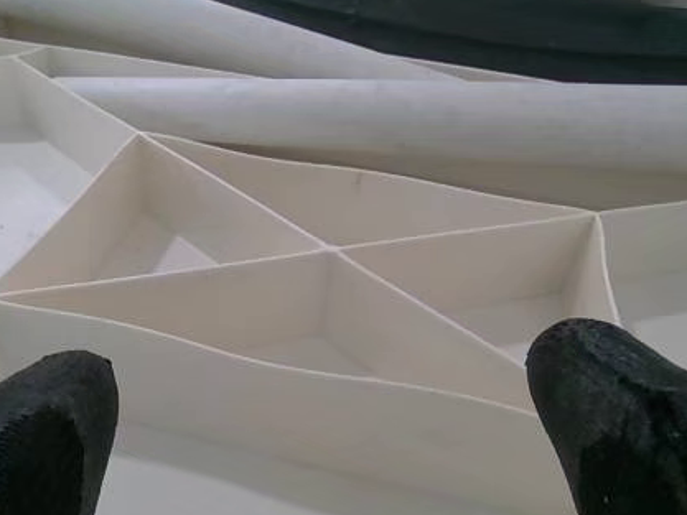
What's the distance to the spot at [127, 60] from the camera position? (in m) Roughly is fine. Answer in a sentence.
The depth of the spot at [127, 60] is 0.32 meters.

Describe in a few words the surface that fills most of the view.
Off-white panel with crisscrossing raised ribs

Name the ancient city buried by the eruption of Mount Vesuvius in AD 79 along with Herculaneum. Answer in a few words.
Pompeii

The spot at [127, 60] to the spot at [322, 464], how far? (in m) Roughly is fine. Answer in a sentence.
A straight line from the spot at [127, 60] to the spot at [322, 464] would be 0.23 meters long.

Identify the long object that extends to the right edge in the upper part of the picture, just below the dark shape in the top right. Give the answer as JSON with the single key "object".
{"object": "white tube"}

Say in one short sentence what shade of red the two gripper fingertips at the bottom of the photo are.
The two gripper fingertips aren't red; they are black.

